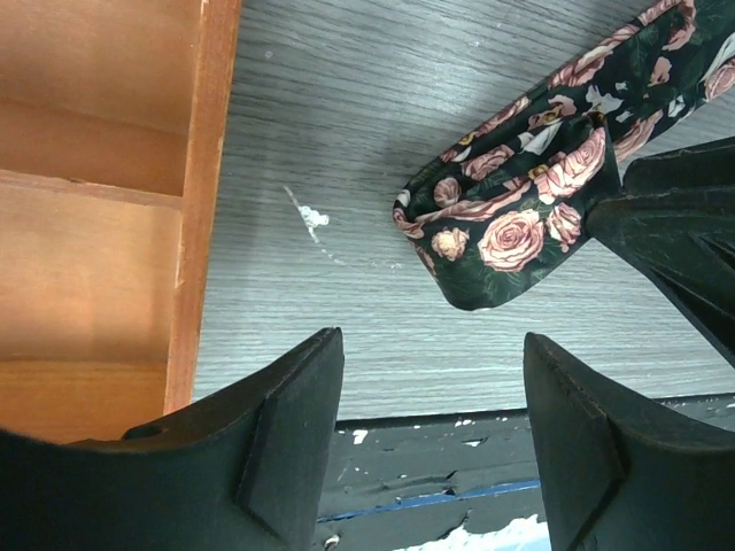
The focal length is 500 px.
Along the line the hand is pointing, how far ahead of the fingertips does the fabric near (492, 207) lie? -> 1.3 inches.
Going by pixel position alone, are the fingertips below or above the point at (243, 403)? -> Above.
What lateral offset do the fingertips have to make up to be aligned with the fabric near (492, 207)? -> 0.7 inches right.
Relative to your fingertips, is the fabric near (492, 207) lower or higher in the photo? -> Higher.
